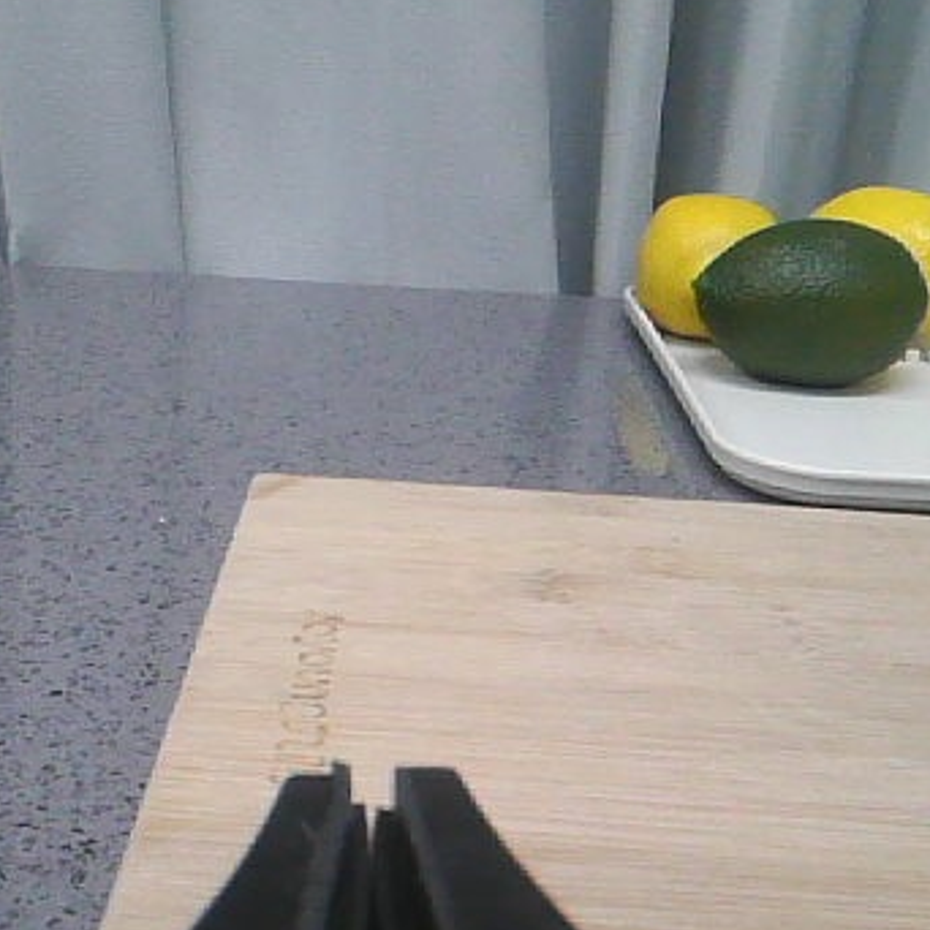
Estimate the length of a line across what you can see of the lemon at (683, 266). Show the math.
Real size ≈ 5.8 cm
Edge pixels: (653, 318), (725, 197)
Apparent size = sqrt((725 - 653)^2 + (318 - 197)^2) = 141 px
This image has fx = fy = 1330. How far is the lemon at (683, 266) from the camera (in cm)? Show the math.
Distance from the camera = focal length * real size / apparent size = 1330 * 5.8 / 141 = 54.7 cm
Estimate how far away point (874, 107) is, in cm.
68.2
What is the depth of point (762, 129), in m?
0.661
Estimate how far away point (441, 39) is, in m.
0.622
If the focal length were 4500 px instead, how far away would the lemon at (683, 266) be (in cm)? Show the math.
Distance from the camera = focal length * real size / apparent size = 4500 * 5.8 / 141 = 185.1 cm
